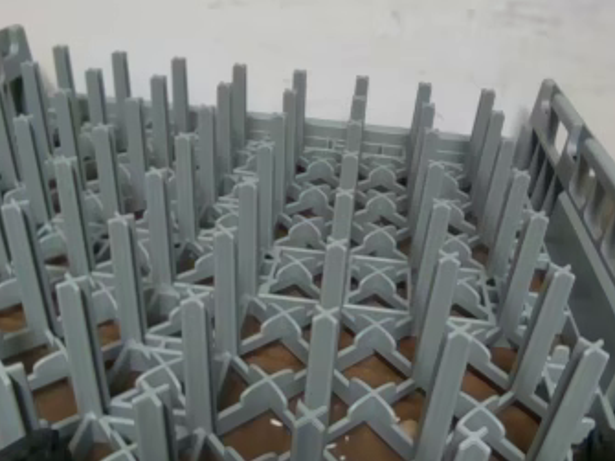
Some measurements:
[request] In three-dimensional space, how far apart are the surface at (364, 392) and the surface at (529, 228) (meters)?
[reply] About 0.13 m.
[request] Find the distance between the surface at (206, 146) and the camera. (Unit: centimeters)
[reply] Somewhere near 47 cm.
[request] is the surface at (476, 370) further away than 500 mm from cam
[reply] No.
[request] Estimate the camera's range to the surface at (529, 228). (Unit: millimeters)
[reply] Roughly 332 mm.
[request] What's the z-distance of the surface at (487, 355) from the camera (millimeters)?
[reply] Maybe 324 mm.
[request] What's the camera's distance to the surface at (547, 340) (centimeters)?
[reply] Roughly 29 cm.
